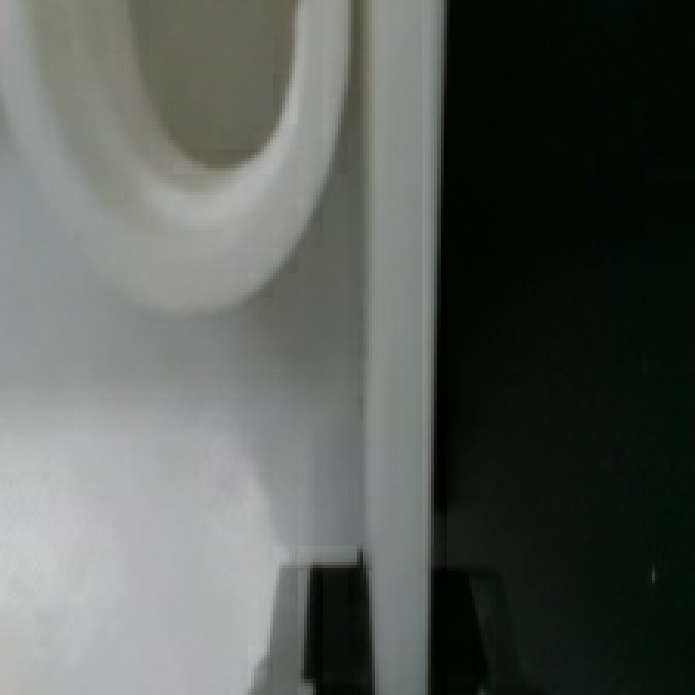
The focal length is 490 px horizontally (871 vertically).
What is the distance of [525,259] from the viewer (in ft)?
0.289

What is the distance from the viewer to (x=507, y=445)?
95 mm

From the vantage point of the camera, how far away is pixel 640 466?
98 mm

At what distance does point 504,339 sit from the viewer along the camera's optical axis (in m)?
0.091

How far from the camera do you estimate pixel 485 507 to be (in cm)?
9.7

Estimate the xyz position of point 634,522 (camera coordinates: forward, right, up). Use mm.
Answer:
(100, 57, -21)

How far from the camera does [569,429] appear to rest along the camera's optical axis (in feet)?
0.312

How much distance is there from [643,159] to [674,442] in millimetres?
34

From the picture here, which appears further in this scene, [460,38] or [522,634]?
[522,634]

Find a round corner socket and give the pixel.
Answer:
[187, 156]

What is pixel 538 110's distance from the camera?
0.274 feet

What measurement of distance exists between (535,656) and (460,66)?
0.232 ft

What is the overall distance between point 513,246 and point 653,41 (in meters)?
0.029

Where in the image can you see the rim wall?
[404,311]

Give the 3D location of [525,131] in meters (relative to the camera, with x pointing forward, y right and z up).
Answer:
(0.084, 0.030, 0.020)

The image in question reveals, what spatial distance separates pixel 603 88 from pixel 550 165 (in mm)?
11

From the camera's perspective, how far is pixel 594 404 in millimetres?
94

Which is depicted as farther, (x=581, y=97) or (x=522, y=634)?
(x=522, y=634)
